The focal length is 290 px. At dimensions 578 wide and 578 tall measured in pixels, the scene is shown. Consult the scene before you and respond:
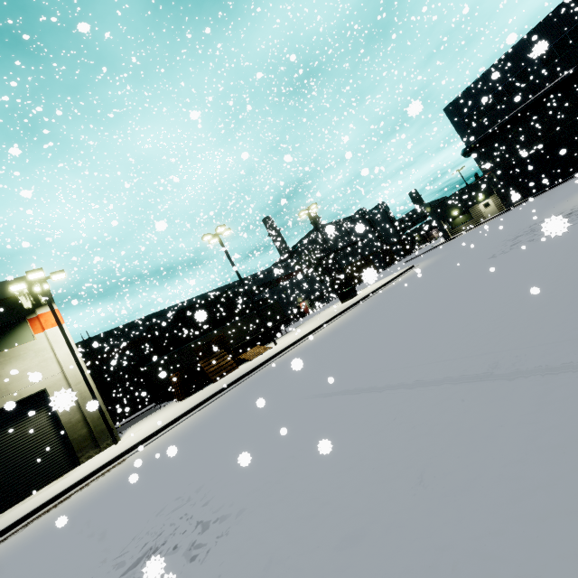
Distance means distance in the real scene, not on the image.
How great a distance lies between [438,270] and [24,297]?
2346 cm

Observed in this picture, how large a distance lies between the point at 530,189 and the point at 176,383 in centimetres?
4267

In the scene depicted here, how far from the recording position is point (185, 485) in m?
5.34

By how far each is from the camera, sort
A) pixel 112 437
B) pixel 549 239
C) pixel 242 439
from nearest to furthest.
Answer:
pixel 242 439, pixel 549 239, pixel 112 437

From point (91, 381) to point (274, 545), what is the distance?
1815 cm

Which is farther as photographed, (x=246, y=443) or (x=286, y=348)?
(x=286, y=348)

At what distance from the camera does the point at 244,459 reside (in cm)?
212

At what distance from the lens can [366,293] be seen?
24.5 metres

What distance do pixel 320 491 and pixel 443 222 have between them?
45.7 meters

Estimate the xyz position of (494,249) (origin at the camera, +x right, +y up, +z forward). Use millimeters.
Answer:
(8964, 1714, 12609)

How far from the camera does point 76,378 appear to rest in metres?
16.4

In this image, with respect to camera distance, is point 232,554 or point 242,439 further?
point 242,439

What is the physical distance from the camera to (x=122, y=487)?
7.57 meters

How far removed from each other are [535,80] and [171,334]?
4792cm

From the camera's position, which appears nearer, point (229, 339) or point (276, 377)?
point (276, 377)

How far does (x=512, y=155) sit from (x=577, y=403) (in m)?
42.6

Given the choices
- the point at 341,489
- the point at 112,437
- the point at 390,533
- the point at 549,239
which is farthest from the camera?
the point at 112,437

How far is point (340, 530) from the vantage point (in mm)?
2480

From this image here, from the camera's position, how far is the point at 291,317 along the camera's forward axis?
29422 mm

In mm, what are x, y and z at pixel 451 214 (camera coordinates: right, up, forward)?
(22700, 10433, 40469)

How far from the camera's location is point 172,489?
18.2 ft

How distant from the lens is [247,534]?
3092mm

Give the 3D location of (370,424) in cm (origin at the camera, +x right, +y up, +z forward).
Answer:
(111, -184, 392)
